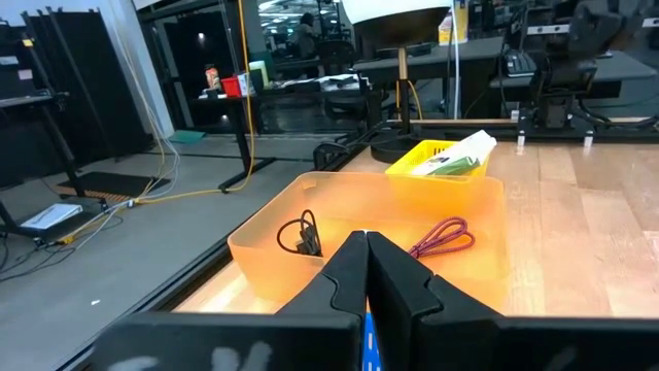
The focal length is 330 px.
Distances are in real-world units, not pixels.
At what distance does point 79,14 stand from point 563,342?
5125 mm

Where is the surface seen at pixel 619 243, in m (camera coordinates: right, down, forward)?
(0.299, 0.057, 0.344)

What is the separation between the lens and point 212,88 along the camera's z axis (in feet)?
8.937

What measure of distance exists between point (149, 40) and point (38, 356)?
4.258 m

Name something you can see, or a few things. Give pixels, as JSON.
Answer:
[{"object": "reddish cable", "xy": [445, 236]}, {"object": "black cable", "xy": [302, 236]}]

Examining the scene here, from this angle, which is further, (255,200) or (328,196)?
(255,200)

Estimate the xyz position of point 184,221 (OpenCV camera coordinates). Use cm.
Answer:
(-112.0, 24.4, 251.6)

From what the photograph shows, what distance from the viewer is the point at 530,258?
0.342 meters

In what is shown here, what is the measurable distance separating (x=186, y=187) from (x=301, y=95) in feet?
5.293

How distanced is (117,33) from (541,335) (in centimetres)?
530.2

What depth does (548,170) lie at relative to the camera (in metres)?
0.526

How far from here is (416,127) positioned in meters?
0.656

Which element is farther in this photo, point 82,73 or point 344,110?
point 82,73

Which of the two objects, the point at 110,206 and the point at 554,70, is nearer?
the point at 554,70

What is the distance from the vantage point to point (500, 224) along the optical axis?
333 mm

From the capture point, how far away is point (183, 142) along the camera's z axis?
189.24 inches

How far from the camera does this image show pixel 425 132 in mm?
690

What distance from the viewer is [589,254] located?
33.5cm
